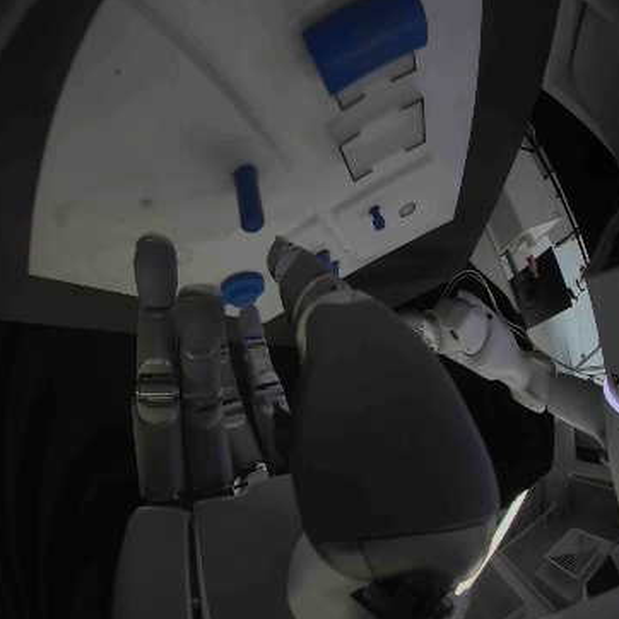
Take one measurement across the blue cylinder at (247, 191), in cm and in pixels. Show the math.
Actual size: about 4.2 cm
Edges: (244, 166), (253, 231)
Apparent size = sqrt((253 - 244)^2 + (231 - 166)^2) = 66 px
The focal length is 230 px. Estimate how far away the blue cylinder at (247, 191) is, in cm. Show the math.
Distance from the camera = focal length * actual size / apparent size = 230 * 4.2 / 66 = 14.6 cm
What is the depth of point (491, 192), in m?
0.260
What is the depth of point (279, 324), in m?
0.493
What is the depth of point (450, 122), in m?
0.147
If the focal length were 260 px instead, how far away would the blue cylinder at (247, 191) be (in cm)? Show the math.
Distance from the camera = focal length * actual size / apparent size = 260 * 4.2 / 66 = 16.5 cm
